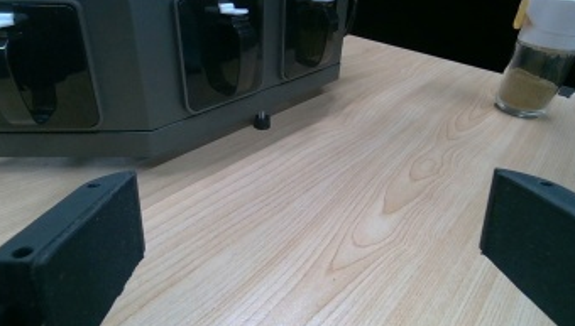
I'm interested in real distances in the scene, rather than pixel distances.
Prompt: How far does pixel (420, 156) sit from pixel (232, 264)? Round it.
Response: I get 0.19 meters.

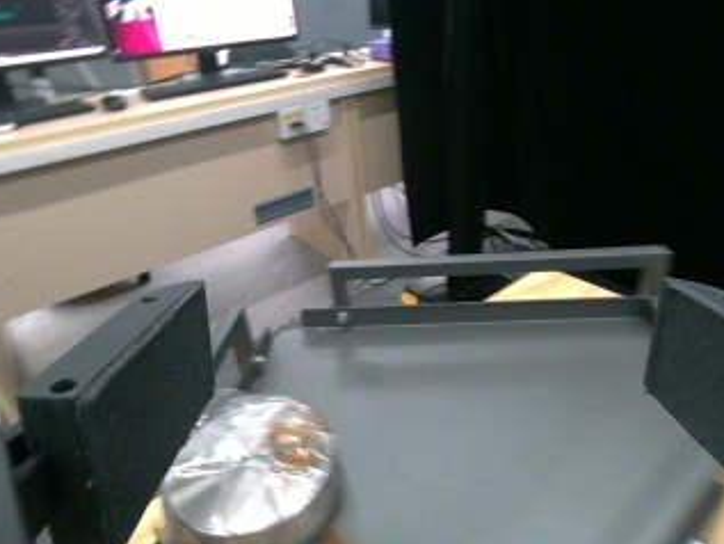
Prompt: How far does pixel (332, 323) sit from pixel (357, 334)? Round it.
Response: I get 0.02 meters.

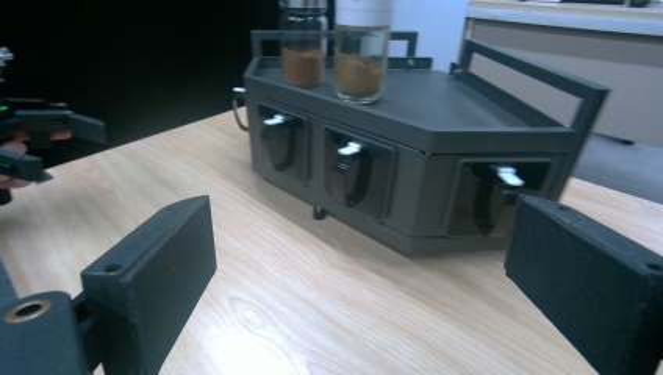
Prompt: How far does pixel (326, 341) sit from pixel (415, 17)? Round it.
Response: I get 1.76 meters.

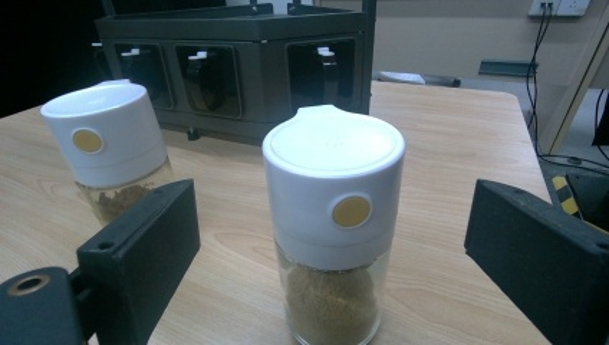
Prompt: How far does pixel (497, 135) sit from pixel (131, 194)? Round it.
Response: I get 0.47 meters.

